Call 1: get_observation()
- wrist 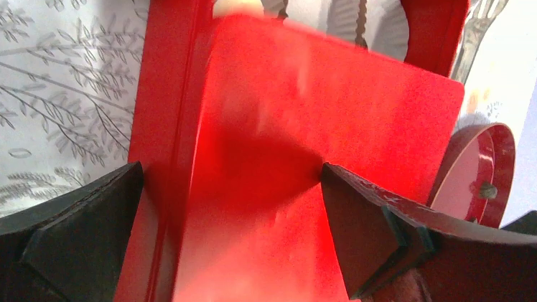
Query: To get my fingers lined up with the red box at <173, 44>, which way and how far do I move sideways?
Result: left by 2.5 cm
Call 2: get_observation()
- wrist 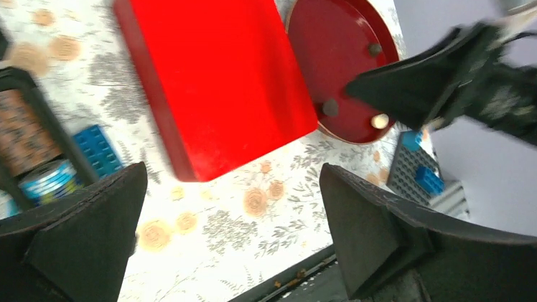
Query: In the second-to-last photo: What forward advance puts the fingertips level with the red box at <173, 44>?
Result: 3.0 cm
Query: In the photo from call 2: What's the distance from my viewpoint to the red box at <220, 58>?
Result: 36.7 cm
